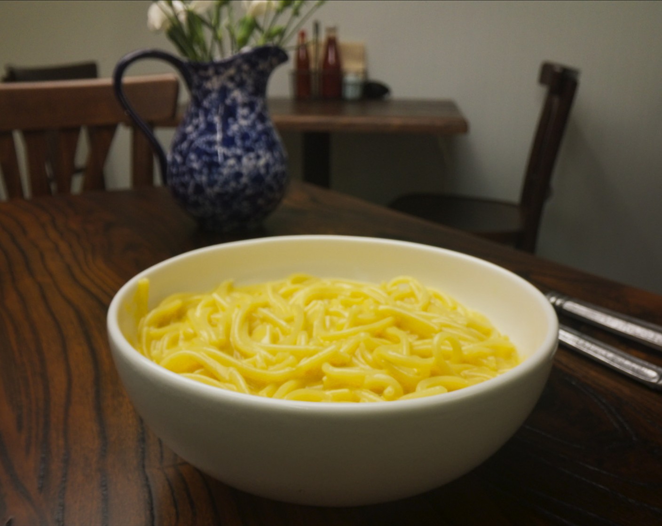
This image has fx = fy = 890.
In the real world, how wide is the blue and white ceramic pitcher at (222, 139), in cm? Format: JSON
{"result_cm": 16.6}
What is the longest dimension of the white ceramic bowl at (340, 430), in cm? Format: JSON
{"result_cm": 19.5}
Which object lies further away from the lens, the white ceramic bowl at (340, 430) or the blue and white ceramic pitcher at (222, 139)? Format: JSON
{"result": "blue and white ceramic pitcher"}
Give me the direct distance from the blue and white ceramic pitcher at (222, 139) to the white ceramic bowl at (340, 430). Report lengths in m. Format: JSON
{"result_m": 0.527}
